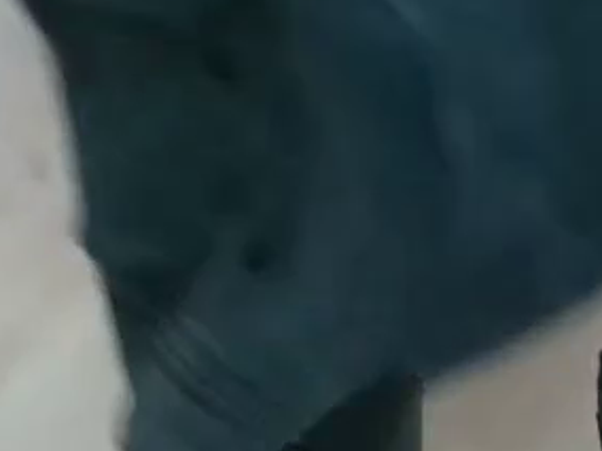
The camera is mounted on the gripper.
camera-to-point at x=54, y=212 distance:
24.7 cm.
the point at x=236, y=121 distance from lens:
20.5 cm.
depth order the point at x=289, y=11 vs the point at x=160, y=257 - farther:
The point at x=160, y=257.
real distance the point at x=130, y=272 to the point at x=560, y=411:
13.8 cm.
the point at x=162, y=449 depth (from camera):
18.4 cm.
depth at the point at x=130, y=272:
22.0 cm.
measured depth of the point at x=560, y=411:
20.0 cm.
